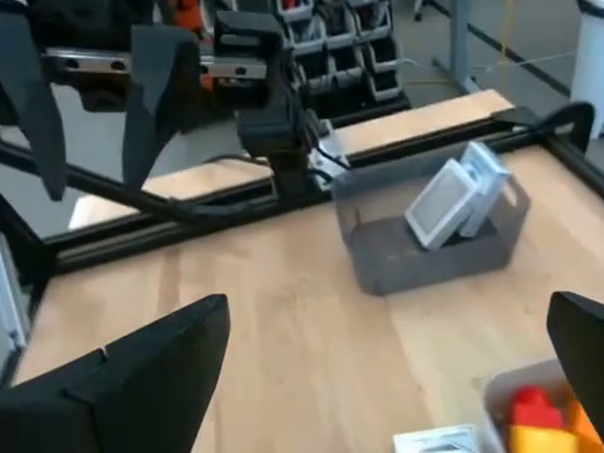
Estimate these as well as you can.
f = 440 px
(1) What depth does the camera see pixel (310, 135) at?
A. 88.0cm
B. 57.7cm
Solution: B. 57.7cm
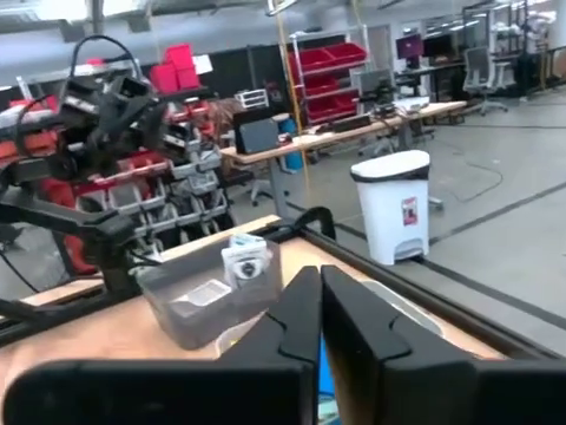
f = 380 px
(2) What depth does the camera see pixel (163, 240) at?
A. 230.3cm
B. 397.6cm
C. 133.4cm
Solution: A. 230.3cm
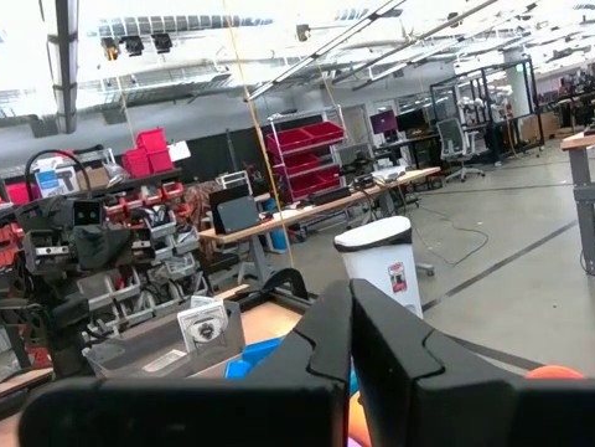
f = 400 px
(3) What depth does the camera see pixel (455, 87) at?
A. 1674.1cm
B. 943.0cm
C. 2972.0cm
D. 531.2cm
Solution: D. 531.2cm
